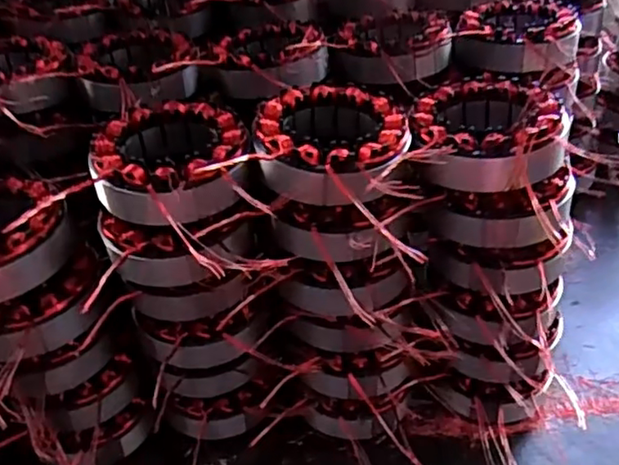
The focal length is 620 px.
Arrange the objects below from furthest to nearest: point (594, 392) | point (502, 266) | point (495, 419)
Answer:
point (594, 392) > point (495, 419) > point (502, 266)

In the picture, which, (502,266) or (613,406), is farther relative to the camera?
(613,406)

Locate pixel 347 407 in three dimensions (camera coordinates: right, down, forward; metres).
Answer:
(0.026, 0.121, 0.431)

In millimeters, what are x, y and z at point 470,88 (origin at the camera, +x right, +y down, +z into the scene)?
(100, -89, 385)

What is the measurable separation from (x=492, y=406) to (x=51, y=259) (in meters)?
0.30

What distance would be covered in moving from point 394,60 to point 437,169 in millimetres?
125

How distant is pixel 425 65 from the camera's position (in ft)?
1.48

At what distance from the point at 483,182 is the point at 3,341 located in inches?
10.79

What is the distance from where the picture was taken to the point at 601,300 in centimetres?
53.9

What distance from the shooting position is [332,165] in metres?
0.32

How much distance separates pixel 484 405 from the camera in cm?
42.7

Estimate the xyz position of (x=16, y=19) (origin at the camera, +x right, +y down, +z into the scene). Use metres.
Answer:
(-0.238, -0.173, 0.507)

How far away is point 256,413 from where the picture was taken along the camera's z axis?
1.442 feet

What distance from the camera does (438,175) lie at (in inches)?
13.74

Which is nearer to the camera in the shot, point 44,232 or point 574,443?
point 44,232

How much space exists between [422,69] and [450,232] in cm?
14.4

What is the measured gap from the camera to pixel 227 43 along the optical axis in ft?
1.54

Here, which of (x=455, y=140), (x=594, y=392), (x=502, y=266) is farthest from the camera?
(x=594, y=392)

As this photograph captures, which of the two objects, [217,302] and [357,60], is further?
[357,60]

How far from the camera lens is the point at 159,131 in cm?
36.9

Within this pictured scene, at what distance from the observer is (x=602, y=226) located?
2.054ft

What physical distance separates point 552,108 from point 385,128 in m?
0.09

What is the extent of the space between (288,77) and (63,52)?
16.1 centimetres
